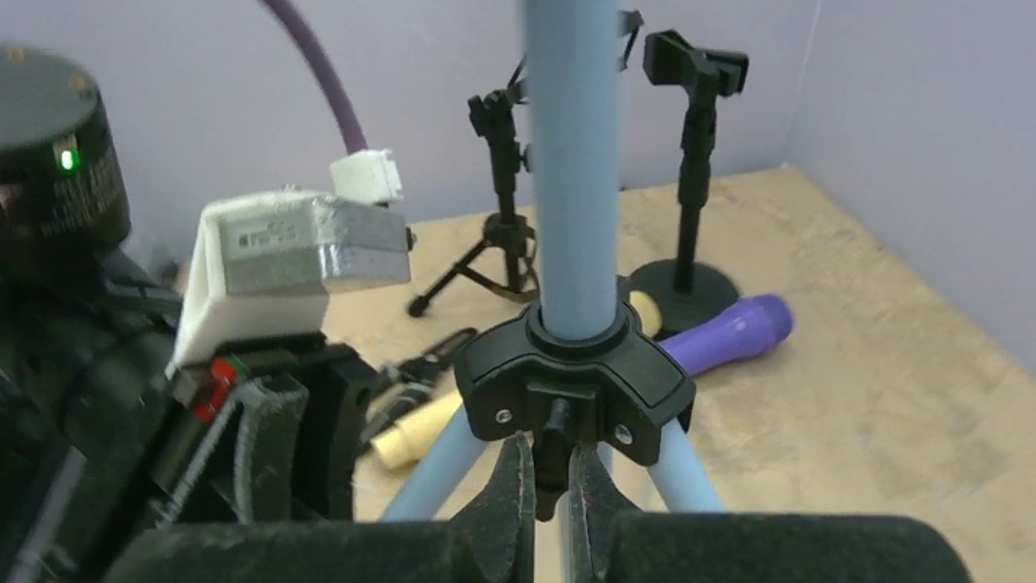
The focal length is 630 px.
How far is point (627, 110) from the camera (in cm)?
70.2
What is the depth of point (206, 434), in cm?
18.6
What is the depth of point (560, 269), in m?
0.145
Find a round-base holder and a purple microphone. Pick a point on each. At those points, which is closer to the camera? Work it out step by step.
Round-base holder: at (690, 308), depth: about 54.5 cm
Purple microphone: at (745, 330), depth: about 48.9 cm
Depths: 48.9 < 54.5
Closer: purple microphone
